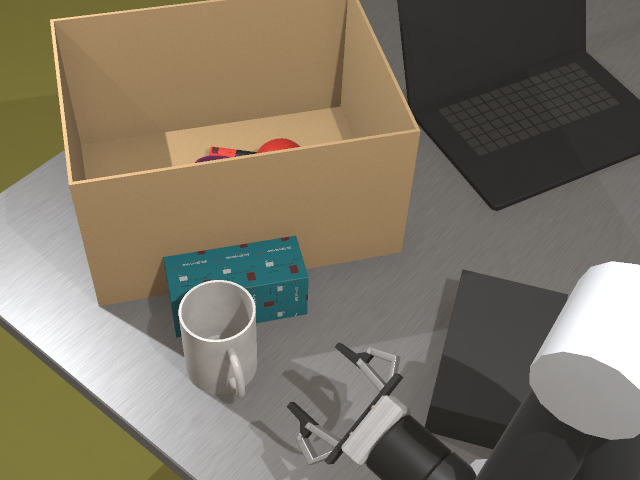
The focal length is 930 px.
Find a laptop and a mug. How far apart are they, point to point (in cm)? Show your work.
Laptop: pixel (514, 94), depth ≈ 144.2 cm
Mug: pixel (219, 320), depth ≈ 112.0 cm
Offset across the image ≈ 53.2 cm
Depth offset = 144.2 - 112.0 = 32.2 cm
Total distance = √(offset across the image² + depth offset²) = √(53.2² + 32.2²) = 62.2 cm
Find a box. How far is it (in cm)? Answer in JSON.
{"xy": [248, 269], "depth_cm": 111.9}
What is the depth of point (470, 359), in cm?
106.6
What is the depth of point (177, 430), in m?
1.061
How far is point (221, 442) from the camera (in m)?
1.053
